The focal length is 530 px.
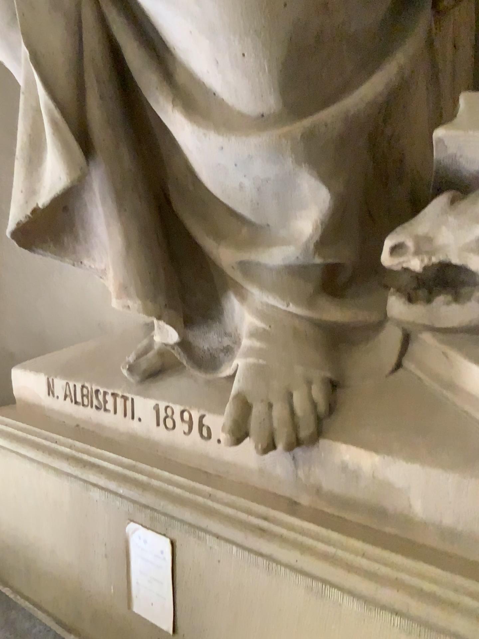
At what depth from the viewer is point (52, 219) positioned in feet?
3.74

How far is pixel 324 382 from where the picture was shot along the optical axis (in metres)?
1.01

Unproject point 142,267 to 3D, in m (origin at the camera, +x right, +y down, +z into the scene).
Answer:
(-0.19, -0.10, 1.04)

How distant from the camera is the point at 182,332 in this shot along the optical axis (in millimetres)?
1177

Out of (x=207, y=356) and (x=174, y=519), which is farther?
(x=207, y=356)

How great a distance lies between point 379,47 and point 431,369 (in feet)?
2.00

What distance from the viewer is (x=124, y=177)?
1043mm

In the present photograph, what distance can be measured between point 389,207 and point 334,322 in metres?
0.30

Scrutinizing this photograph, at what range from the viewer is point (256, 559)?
3.13ft

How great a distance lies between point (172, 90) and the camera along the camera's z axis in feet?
3.19

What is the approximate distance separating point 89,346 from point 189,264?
538 mm

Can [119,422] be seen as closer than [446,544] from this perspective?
No

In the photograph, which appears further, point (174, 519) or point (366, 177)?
point (366, 177)

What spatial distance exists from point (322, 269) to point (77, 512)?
0.83 m

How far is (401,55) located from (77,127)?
0.63 metres

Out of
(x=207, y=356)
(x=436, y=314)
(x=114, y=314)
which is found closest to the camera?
(x=436, y=314)

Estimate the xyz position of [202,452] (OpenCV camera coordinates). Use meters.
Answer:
(-0.08, 0.29, 1.14)

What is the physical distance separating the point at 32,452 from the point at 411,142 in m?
1.23

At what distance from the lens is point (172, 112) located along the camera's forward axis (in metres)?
0.95

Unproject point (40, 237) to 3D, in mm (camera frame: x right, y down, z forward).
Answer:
(-438, -176, 1167)

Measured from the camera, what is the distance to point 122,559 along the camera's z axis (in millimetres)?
1204

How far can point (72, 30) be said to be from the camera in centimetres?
102

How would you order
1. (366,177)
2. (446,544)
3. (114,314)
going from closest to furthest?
1. (446,544)
2. (366,177)
3. (114,314)
